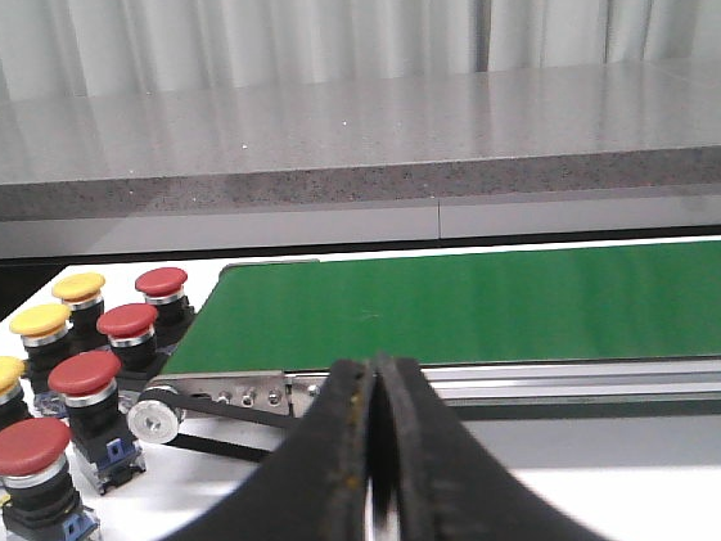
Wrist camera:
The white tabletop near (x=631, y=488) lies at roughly 350 millimetres from the camera.
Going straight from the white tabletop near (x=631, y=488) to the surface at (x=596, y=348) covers 79 millimetres.
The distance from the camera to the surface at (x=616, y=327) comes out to 369 millimetres.
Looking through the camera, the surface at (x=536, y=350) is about 355 millimetres away.
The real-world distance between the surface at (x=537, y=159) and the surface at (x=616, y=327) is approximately 290 millimetres.
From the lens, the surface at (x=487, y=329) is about 381 millimetres away.
